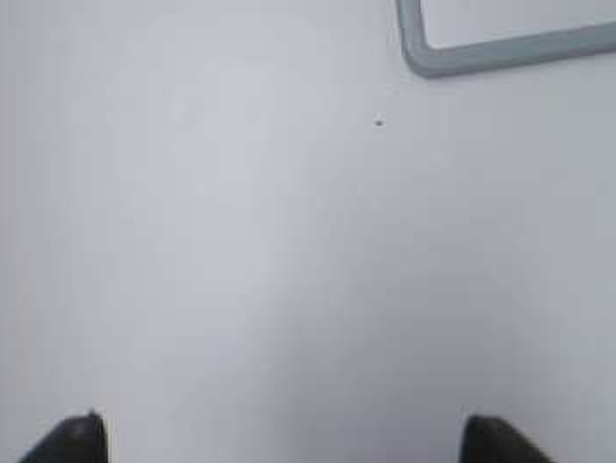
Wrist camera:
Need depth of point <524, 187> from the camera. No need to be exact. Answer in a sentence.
Along the camera's viewing axis, point <524, 187> is 13in out.
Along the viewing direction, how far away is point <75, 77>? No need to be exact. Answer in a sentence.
Looking through the camera, point <75, 77> is about 13in away.
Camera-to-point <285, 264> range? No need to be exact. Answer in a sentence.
Judging by eye, point <285, 264> is 13in from the camera.
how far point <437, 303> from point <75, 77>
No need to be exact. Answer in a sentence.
The actual distance between point <437, 303> and point <75, 77> is close to 6in.
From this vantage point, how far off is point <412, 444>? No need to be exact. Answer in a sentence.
The z-distance from the camera to point <412, 444> is 12in.
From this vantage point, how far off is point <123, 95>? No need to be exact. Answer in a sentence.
The range from the camera to point <123, 95> is 13in.
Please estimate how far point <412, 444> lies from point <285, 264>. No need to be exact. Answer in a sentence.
Measured in 3D, the distance from point <412, 444> to point <285, 264> is 3in.
